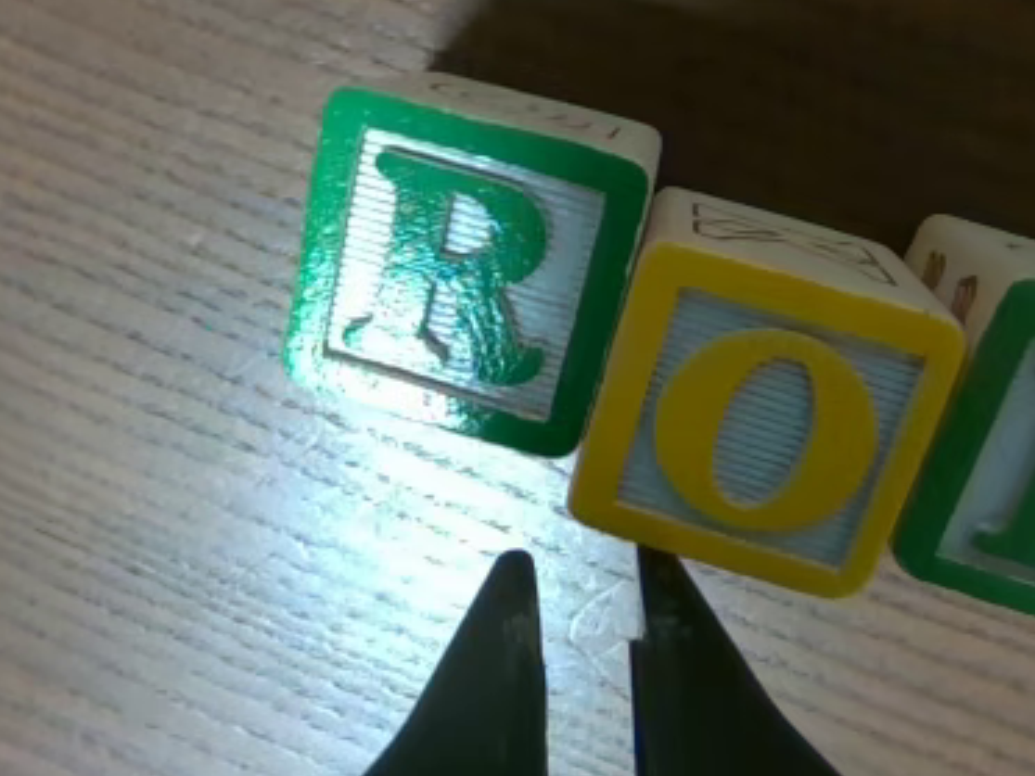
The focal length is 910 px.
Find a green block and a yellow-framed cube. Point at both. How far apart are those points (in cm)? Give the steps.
Green block: pixel (477, 187), depth: about 8.0 cm
Yellow-framed cube: pixel (785, 349), depth: about 7.9 cm
Difference in the image plane: about 3.1 cm
Depth difference = 8.0 - 7.9 = 0.1 cm
Distance = sqrt(difference in the image plane^2 + depth difference^2) = sqrt(3.1^2 + 0.1^2) = 3.1 cm
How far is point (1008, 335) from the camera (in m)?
0.077
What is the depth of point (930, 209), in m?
0.104
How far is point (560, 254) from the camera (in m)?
0.080
